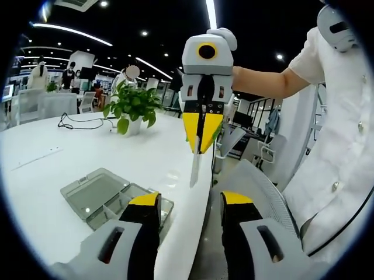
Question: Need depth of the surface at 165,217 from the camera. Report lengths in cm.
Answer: 19.2

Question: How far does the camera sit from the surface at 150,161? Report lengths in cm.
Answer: 46.6

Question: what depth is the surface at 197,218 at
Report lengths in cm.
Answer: 25.8

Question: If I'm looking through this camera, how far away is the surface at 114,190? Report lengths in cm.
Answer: 23.2

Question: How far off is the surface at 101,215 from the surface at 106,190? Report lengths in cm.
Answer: 7.8

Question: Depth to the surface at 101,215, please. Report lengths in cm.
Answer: 15.2

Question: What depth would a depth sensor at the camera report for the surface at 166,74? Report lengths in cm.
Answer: 506.2

